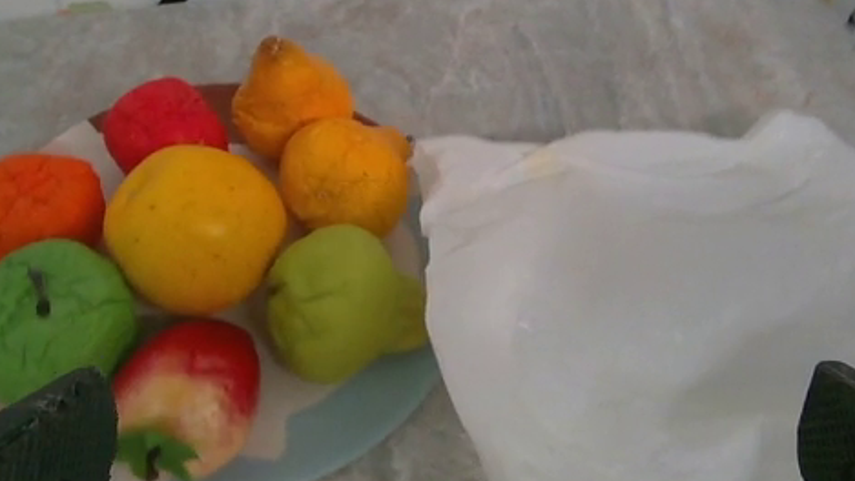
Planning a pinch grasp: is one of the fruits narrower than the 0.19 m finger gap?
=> Yes
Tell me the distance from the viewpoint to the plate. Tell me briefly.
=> 0.337 m or so.
